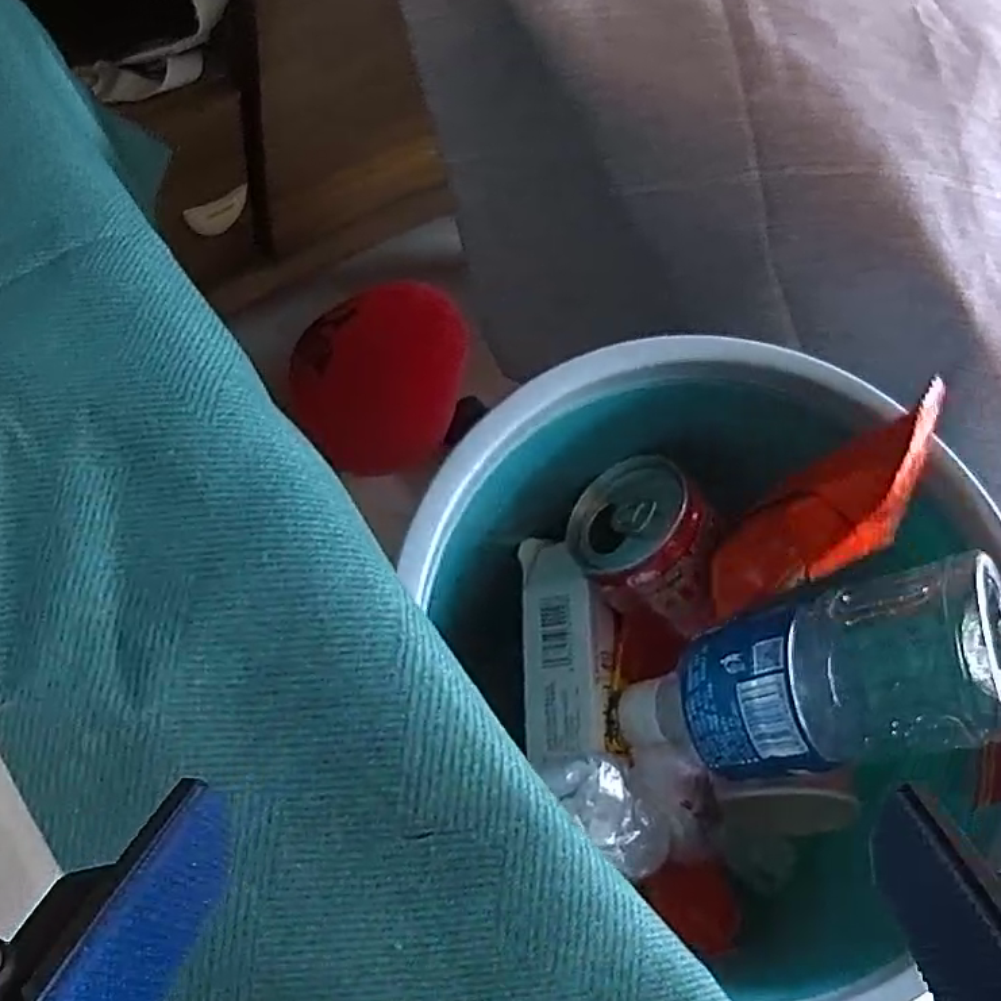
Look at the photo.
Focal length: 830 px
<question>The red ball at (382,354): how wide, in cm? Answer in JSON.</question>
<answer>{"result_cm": 13.3}</answer>
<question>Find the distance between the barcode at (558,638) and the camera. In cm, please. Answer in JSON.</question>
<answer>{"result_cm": 33.8}</answer>
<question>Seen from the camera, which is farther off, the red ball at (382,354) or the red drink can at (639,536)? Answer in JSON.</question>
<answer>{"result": "red ball"}</answer>
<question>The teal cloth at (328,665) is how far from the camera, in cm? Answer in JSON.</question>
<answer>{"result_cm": 16.5}</answer>
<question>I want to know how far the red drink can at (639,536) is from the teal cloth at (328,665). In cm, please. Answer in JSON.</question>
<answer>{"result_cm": 16.7}</answer>
